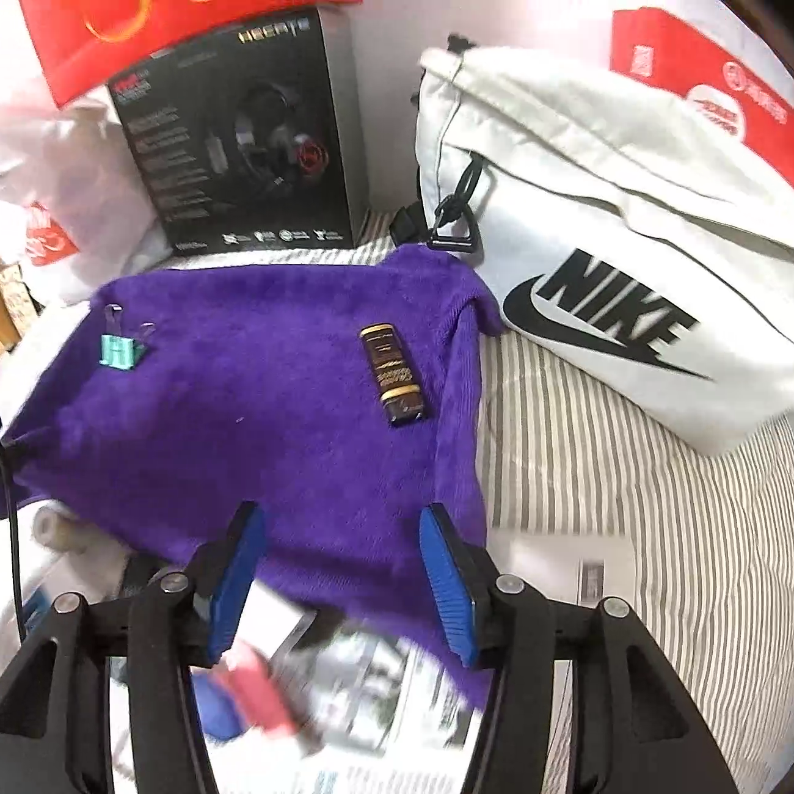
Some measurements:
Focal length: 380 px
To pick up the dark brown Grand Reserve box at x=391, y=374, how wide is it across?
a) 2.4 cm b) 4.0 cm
a

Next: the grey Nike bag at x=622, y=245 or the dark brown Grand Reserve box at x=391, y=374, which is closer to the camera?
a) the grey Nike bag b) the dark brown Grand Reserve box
a

